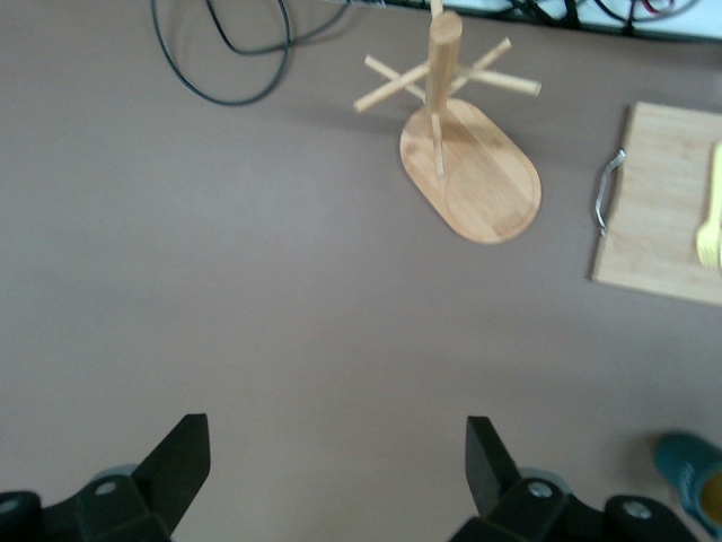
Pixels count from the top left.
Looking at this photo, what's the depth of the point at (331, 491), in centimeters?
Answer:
~65.1 cm
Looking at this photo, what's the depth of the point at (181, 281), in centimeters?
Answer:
~66.4 cm
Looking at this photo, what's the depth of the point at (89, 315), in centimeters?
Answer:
~68.3 cm
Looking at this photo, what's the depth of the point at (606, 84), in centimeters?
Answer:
~58.2 cm
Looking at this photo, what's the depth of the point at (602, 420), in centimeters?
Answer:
~60.3 cm
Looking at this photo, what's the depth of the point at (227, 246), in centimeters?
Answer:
~65.3 cm
